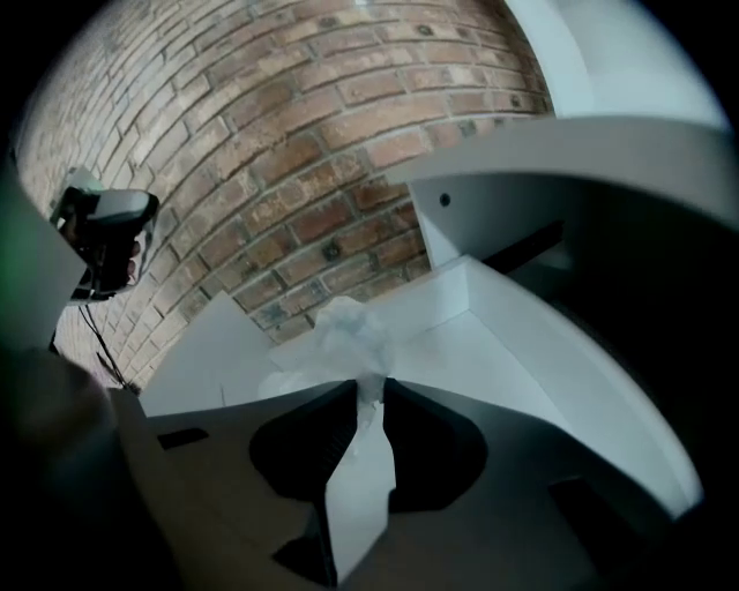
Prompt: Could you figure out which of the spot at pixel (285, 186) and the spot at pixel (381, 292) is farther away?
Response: The spot at pixel (381, 292)

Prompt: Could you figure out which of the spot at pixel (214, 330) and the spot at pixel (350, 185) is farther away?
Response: The spot at pixel (350, 185)

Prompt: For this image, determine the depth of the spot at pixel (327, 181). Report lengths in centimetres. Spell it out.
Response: Twenty-six centimetres

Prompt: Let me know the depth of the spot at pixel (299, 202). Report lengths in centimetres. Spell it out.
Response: Twenty-seven centimetres

